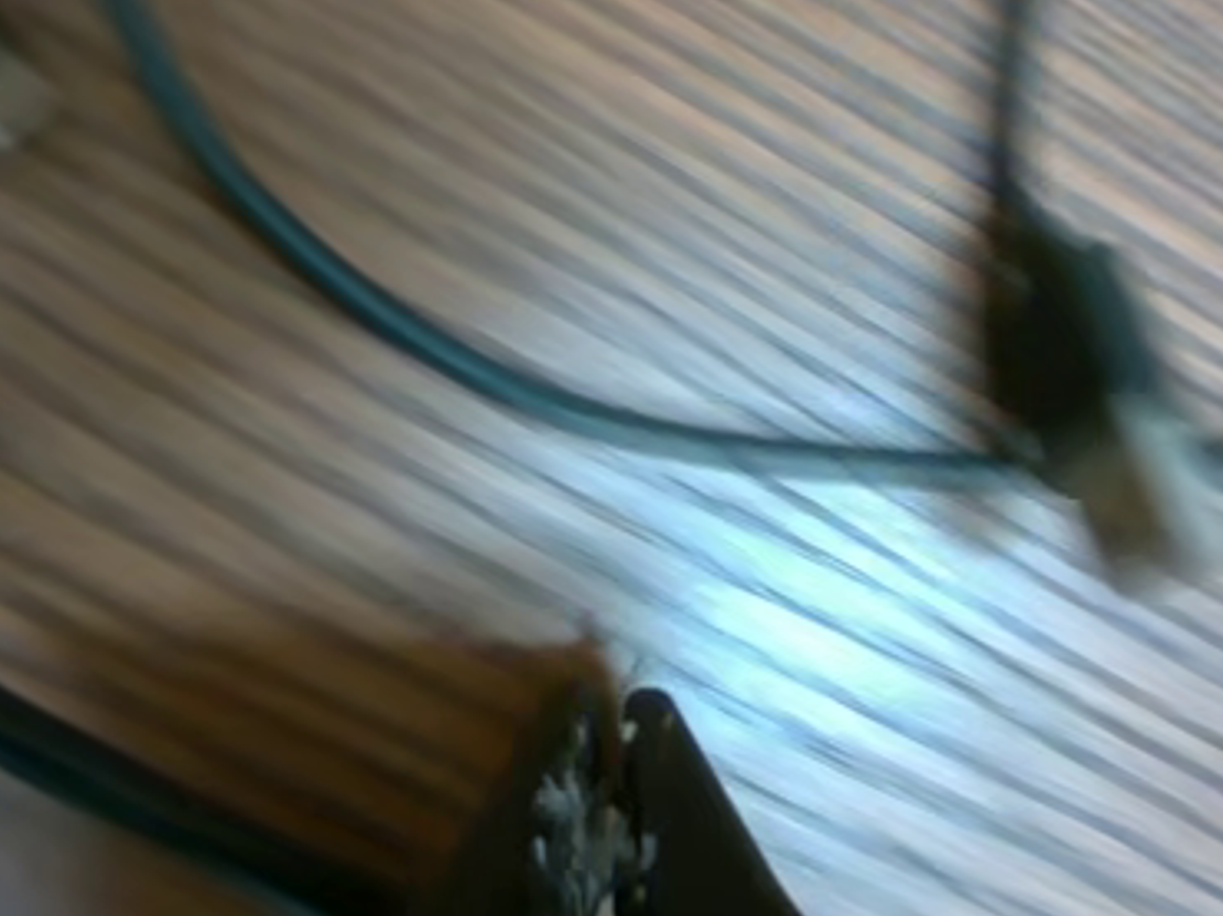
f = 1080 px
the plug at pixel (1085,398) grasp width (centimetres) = 1.4
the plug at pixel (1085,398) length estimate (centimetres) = 4.0
